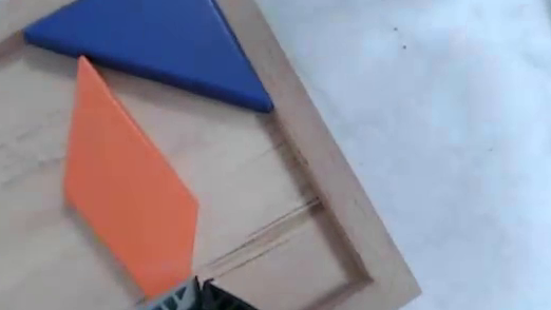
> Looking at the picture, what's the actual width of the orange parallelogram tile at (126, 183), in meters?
around 0.027 meters
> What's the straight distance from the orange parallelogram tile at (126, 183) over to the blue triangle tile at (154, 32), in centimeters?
around 4.0 centimeters
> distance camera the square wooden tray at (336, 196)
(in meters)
around 0.131 meters
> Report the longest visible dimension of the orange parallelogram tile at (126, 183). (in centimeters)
around 5.1 centimeters
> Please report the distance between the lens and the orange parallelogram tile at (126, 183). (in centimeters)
around 12.5 centimeters
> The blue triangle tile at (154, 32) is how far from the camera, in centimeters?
around 12.4 centimeters
